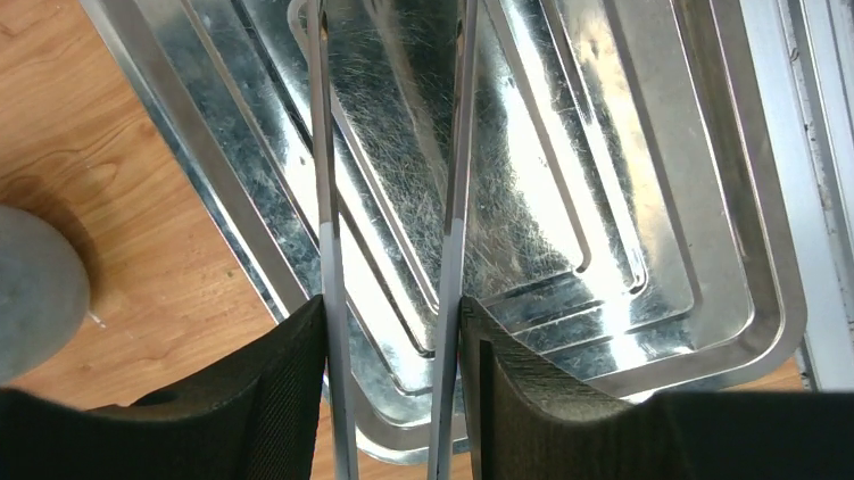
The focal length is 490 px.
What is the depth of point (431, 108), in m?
0.234
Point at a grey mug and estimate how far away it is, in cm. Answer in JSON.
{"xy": [1, 288], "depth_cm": 23.3}
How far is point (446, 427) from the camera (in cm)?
15.4
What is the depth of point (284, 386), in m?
0.098
